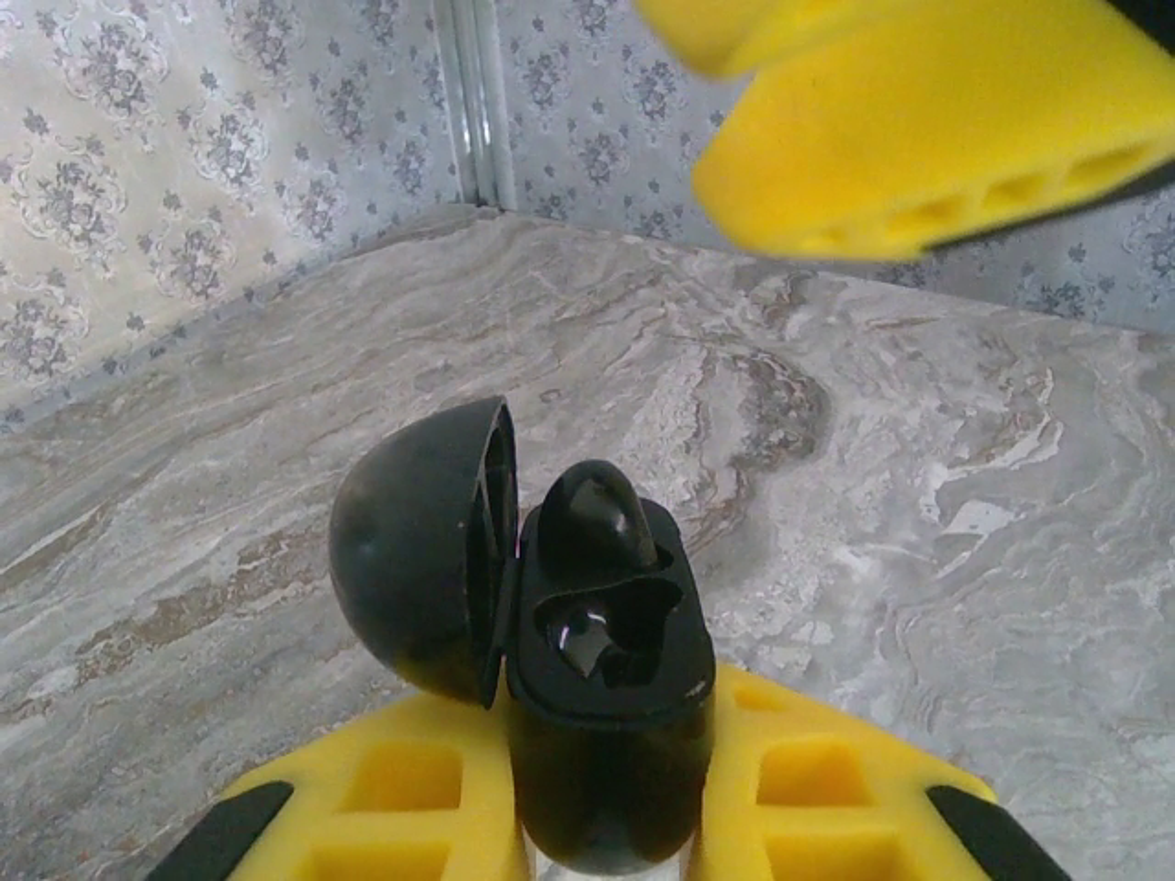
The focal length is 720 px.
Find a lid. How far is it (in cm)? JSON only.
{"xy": [426, 509], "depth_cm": 6.8}
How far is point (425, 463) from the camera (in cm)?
7.4
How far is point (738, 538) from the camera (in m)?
0.34
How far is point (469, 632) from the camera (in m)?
0.07
